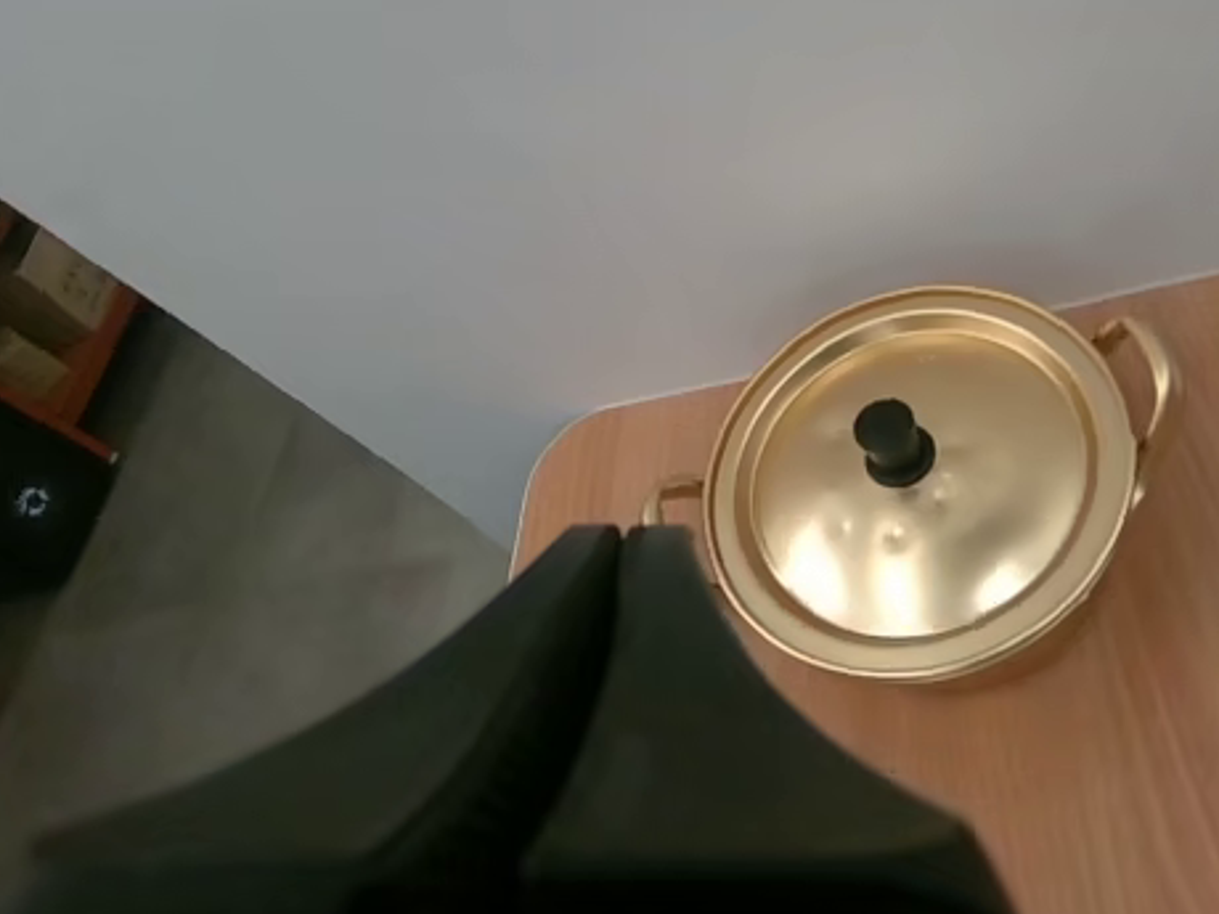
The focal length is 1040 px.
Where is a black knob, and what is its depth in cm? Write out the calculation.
Position in the image: (899, 451)
Edges: (874, 404), (913, 482)
Span in pixels = √((913 − 874)² + (482 − 404)²) = 87 px
Physical span ≈ 3.4 cm
Distance from the camera = focal length × physical span ÷ span in pixels = 1040 × 3.4 ÷ 87 = 40.6 cm
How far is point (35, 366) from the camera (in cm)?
196.9
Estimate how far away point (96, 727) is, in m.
1.606
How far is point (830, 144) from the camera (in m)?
0.426
